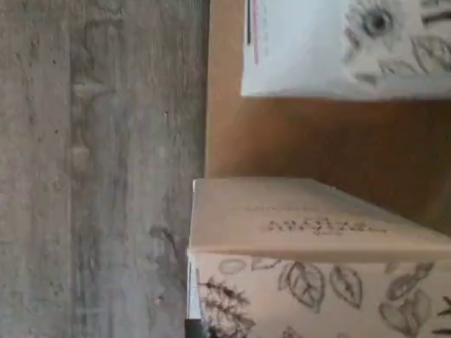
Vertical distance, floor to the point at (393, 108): 3 inches
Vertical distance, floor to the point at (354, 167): 3 inches
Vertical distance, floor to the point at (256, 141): 3 inches
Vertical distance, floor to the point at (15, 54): 0 inches
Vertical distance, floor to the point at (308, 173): 3 inches
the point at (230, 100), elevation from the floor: 3 inches
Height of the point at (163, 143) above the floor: 0 inches
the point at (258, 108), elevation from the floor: 3 inches
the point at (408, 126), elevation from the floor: 3 inches
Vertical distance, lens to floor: 15 inches
